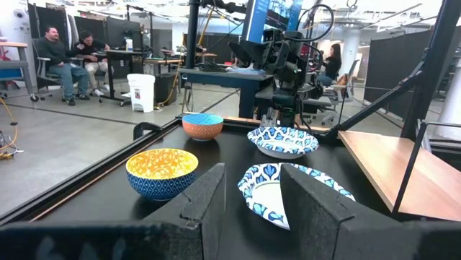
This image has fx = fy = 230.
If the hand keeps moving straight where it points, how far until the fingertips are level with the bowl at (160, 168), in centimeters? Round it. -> 30 cm
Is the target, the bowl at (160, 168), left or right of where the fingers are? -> left
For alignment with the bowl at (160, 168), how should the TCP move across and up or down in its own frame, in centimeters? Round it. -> left by 15 cm; down by 16 cm
